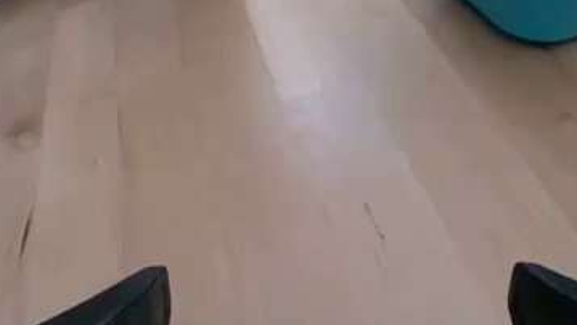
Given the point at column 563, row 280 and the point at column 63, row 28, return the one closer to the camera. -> the point at column 563, row 280
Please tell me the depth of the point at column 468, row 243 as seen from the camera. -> about 20.6 cm
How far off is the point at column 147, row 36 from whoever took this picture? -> about 36.8 cm
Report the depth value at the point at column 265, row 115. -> about 28.5 cm
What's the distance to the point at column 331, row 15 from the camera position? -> about 34.0 cm
